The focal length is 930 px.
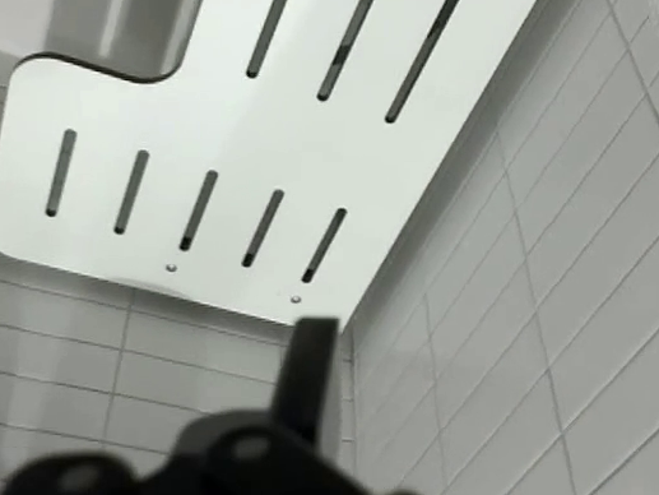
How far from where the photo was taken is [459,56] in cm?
112.2

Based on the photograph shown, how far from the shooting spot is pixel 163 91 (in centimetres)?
116.0

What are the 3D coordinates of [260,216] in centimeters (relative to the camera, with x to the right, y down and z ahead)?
(-9.2, -4.3, 130.2)

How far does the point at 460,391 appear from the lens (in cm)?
106.5

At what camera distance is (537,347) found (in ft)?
2.961

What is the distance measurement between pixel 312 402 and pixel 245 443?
16mm

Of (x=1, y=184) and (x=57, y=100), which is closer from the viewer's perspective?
(x=57, y=100)

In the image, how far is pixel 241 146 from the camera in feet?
3.993

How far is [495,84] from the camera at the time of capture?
118.9 centimetres

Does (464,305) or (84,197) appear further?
(84,197)

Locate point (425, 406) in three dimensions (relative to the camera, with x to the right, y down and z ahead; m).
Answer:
(0.120, 0.198, 1.157)

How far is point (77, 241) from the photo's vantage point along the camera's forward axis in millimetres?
1340

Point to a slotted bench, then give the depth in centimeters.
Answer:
(209,115), 118.3 centimeters

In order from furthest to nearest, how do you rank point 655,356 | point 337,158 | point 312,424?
point 337,158 → point 655,356 → point 312,424

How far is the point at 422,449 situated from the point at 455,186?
1.156 feet

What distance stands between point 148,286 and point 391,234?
0.368 meters

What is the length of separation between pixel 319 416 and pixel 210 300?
4.289ft

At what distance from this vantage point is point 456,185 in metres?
1.246
